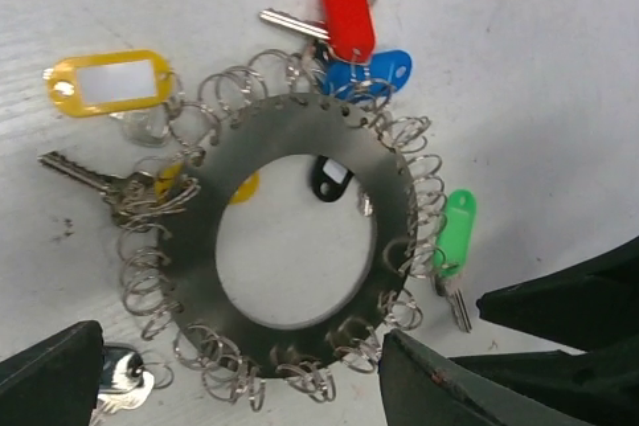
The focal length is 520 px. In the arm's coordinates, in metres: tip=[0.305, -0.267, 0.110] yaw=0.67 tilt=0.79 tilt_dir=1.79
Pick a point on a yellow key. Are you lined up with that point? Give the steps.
Yellow key: at (125, 80)
Where the gripper would land if it went straight down: (164, 278)
Gap right in the picture ≈ -0.015 m
Gap up in the picture ≈ 0.083 m
Picture right, in the arm's axes = (cos(yaw), sin(yaw)) = (cos(0.67), sin(0.67)) = (0.784, 0.621)
Picture up, in the arm's axes = (-sin(yaw), cos(yaw)) = (-0.621, 0.784)
Move = gap right * picture right + gap up * picture up = -0.015 * (0.784, 0.621) + 0.083 * (-0.621, 0.784) = (-0.063, 0.056) m
Target = tip + move = (0.305, -0.267) + (-0.063, 0.056) = (0.242, -0.211) m
Length of the move = sqrt((-0.063)^2 + 0.056^2) = 0.084 m
Lined up (within 0.02 m)? 0.084 >= 0.02, so no
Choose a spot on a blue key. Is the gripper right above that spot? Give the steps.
Blue key: at (389, 66)
Where the gripper would land if it went straight down: (164, 278)
Gap right in the picture ≈ 0.106 m
Gap up in the picture ≈ 0.097 m
Picture right, in the arm's axes = (cos(yaw), sin(yaw)) = (cos(0.67), sin(0.67)) = (0.784, 0.621)
Picture up, in the arm's axes = (-sin(yaw), cos(yaw)) = (-0.621, 0.784)
Move = gap right * picture right + gap up * picture up = 0.106 * (0.784, 0.621) + 0.097 * (-0.621, 0.784) = (0.023, 0.142) m
Target = tip + move = (0.305, -0.267) + (0.023, 0.142) = (0.328, -0.125) m
Length of the move = sqrt(0.023^2 + 0.142^2) = 0.144 m
Lined up (within 0.02 m)? 0.144 >= 0.02, so no
